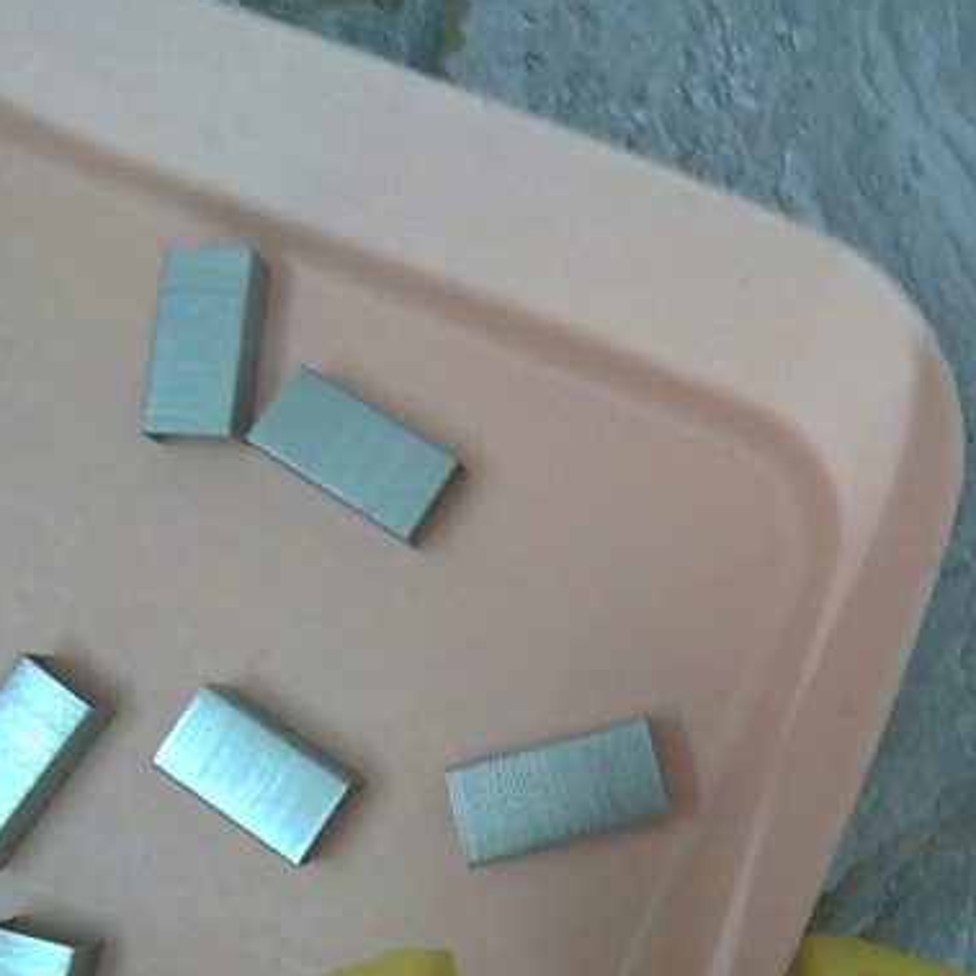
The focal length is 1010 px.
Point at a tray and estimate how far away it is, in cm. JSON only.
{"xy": [699, 413], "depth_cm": 13.5}
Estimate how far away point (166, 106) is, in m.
0.14
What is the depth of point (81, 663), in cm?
13.5
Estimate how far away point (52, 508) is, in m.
0.14
